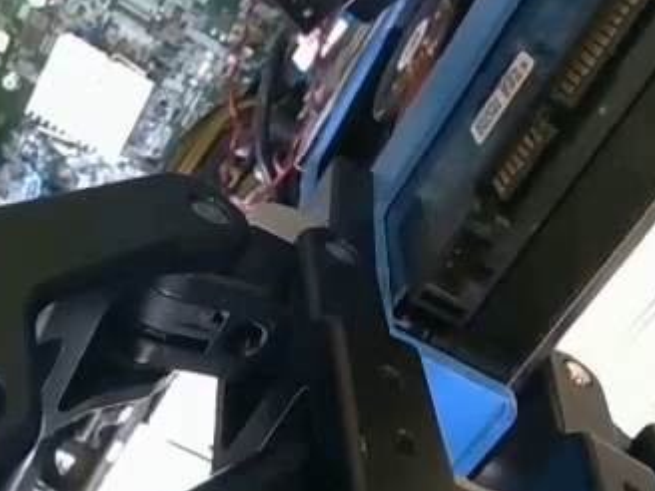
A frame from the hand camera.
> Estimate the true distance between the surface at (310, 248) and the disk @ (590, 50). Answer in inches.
1.8 in
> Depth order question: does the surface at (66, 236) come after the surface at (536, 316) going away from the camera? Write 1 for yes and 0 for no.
0
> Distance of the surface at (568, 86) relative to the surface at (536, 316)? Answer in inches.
1.3 in
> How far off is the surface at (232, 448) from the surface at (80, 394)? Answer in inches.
0.8 in
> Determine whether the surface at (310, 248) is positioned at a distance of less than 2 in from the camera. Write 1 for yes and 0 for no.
0
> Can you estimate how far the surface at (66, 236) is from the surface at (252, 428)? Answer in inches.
1.3 in
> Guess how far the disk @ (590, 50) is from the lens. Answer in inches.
4.0 in
